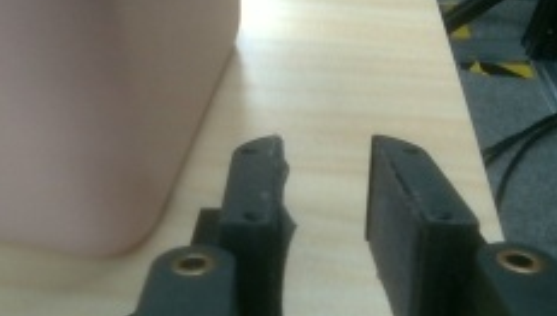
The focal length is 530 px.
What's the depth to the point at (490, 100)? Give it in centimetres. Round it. 116 centimetres
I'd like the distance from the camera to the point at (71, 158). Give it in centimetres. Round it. 14 centimetres
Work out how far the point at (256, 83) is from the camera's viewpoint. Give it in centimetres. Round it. 24 centimetres
